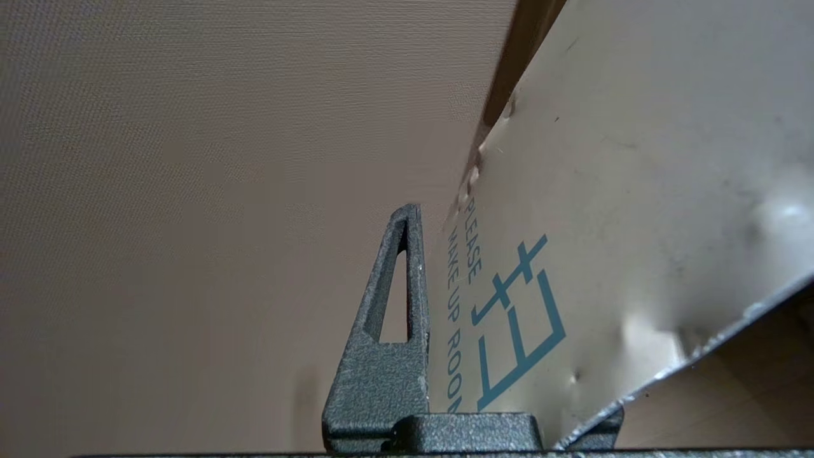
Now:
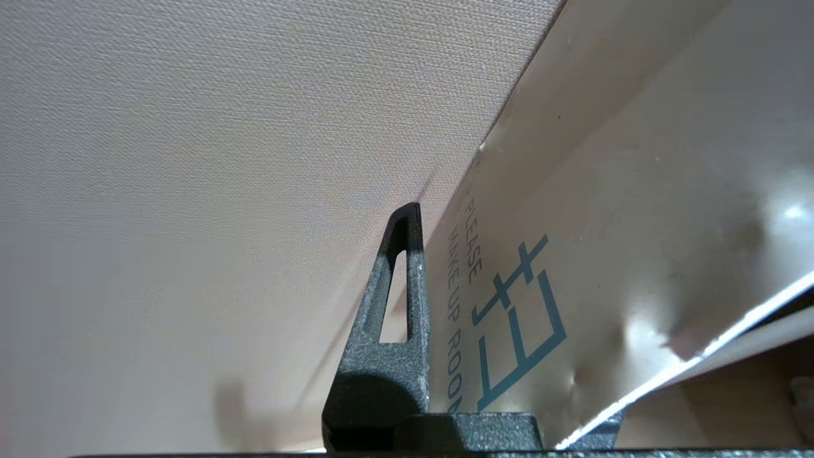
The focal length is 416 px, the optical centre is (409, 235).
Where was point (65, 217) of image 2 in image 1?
[206, 202]
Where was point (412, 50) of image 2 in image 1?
[435, 32]
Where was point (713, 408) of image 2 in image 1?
[739, 350]
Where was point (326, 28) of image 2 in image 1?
[382, 25]
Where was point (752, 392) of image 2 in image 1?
[772, 328]
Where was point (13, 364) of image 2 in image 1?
[145, 362]
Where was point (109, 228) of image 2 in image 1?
[233, 209]
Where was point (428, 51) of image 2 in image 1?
[445, 31]
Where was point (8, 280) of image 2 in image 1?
[159, 269]
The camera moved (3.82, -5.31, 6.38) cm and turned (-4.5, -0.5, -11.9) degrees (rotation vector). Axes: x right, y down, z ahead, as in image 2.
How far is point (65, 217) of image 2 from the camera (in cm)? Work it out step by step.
In image 1: (206, 202)
Lens distortion: small
With the camera's turn undone = (206, 202) rotated by (4.5, 0.5, 11.9) degrees = (222, 128)
Shift in x = 222 - 65 = 157 px
Pixels from centre = 222 - 409 = -187 px
Depth = (focal length * move right - pixels from centre * move ahead) / shift = (416 * 3.82 - (-187) * 6.38) / 157 = (1589.12 - (-1193.06)) / 157 = 2782.18 / 157 = 17.7 cm
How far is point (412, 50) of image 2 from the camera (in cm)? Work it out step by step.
In image 1: (435, 32)
Lens distortion: small
With the camera's turn undone = (435, 32) rotated by (4.5, 0.5, 11.9) degrees = (486, 1)
Shift in x = 486 - 412 = 74 px
Pixels from centre = 486 - 409 = 77 px
Depth = (focal length * move right - pixels from centre * move ahead) / shift = (416 * 3.82 - 77 * 6.38) / 74 = (1589.12 - 491.26) / 74 = 1097.86 / 74 = 14.8 cm
